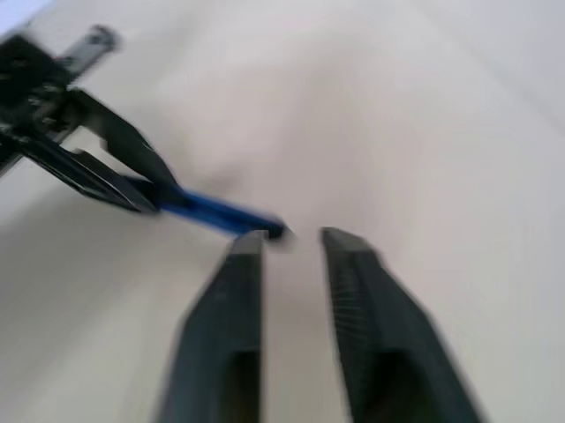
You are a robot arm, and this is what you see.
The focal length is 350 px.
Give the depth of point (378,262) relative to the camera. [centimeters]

Approximately 7.6 centimeters

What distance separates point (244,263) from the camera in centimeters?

Approximately 7.8 centimeters

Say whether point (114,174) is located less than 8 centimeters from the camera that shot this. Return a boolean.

False

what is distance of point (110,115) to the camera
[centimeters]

Approximately 17.6 centimeters

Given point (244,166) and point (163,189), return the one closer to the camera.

Point (163,189)

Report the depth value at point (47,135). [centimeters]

Approximately 16.2 centimeters

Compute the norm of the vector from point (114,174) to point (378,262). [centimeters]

Approximately 14.1 centimeters

